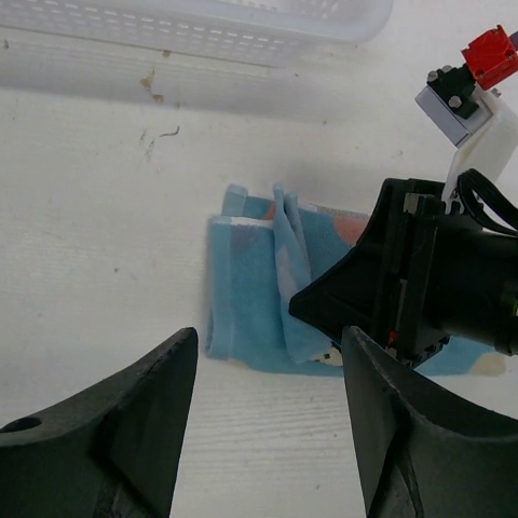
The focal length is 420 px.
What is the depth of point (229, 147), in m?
0.326
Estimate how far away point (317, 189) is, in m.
0.346
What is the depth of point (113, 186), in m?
0.298
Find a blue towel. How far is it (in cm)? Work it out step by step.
Pixel: (271, 245)
Edges: (264, 371), (293, 193)
Span in the image = √((293 - 264)² + (371 - 193)²) = 180 px
Physical span ≈ 13.8 cm
Distance from the camera = focal length · physical span / span in the image = 420 · 13.8 / 180 = 32.2 cm
